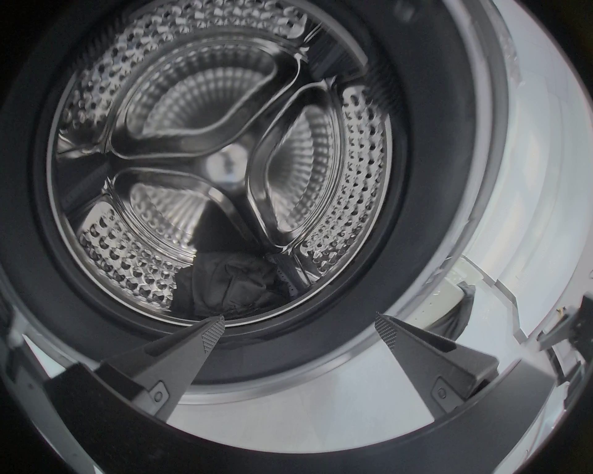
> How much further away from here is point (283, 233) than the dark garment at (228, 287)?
16.2 cm.
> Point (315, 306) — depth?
18.7 cm.
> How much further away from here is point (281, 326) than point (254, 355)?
3.0 cm.
